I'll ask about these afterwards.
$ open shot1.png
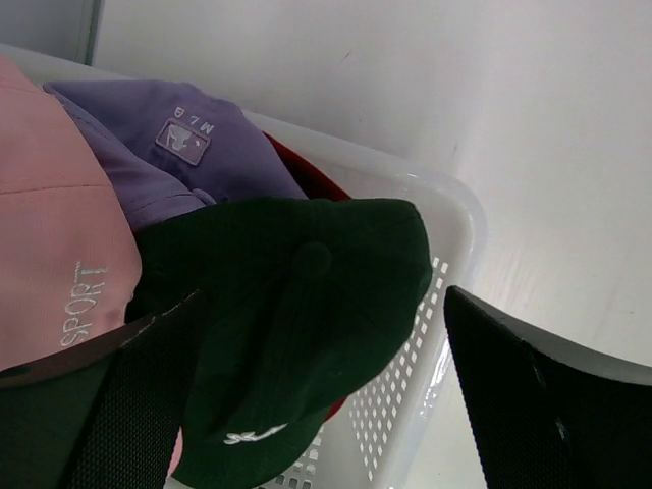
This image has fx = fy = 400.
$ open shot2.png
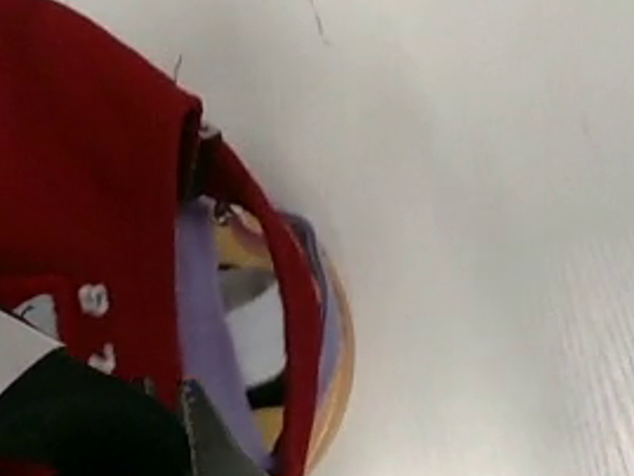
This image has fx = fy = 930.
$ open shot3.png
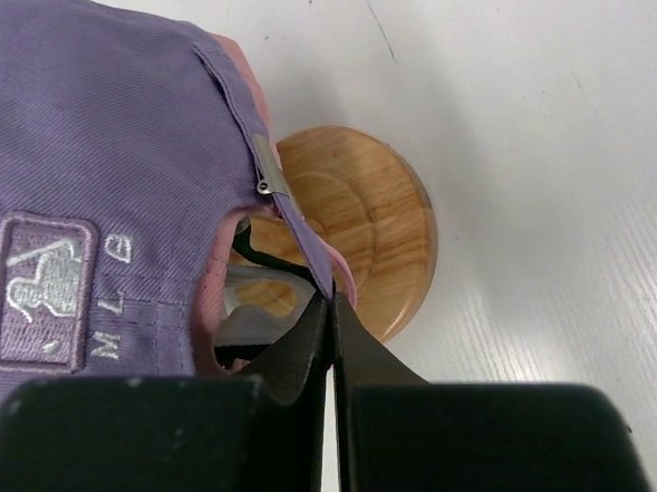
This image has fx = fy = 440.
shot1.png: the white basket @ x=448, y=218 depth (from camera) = 239 mm
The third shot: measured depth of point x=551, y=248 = 232 mm
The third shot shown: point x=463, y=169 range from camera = 256 mm
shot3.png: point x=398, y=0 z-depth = 278 mm
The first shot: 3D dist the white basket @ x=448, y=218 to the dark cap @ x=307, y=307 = 116 mm
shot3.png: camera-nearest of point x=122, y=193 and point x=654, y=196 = point x=122, y=193
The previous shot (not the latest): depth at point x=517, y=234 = 372 mm
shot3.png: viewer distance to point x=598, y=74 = 221 mm
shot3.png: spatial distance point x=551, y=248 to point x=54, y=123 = 228 mm
